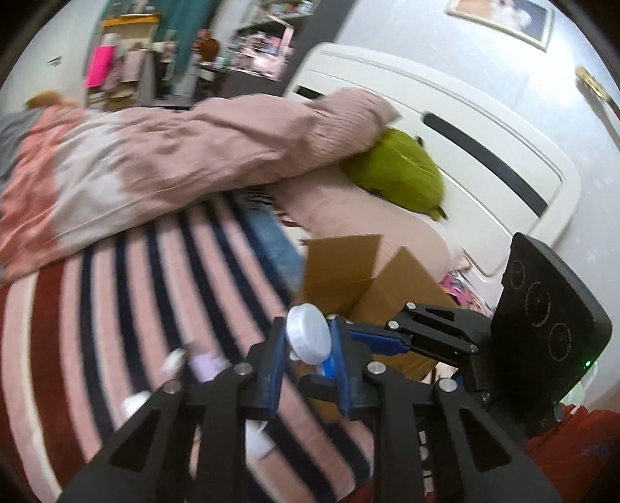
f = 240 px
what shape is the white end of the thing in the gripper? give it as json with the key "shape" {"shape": "round"}
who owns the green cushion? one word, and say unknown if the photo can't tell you unknown
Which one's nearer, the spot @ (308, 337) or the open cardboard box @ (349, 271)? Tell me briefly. The spot @ (308, 337) is nearer the lens.
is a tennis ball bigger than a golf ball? yes, a tennis ball is bigger than a golf ball.
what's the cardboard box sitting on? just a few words the striped bed sheet
